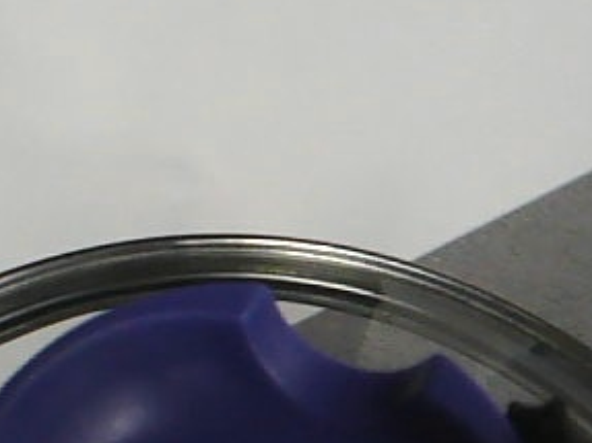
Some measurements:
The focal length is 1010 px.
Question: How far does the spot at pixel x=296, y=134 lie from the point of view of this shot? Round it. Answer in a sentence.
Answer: The camera is separated from the spot at pixel x=296, y=134 by 0.48 meters.

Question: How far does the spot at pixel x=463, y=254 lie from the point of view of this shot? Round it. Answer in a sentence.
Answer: The camera is separated from the spot at pixel x=463, y=254 by 0.60 meters.

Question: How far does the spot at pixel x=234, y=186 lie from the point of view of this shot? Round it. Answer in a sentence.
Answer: The camera is separated from the spot at pixel x=234, y=186 by 0.47 meters.

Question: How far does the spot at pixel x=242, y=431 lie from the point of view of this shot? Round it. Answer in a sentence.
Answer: The camera is separated from the spot at pixel x=242, y=431 by 0.12 meters.

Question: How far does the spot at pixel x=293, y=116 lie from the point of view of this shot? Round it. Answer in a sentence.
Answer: The camera is separated from the spot at pixel x=293, y=116 by 0.47 meters.

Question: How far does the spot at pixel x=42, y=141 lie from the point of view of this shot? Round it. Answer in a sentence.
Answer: The camera is separated from the spot at pixel x=42, y=141 by 0.39 meters.

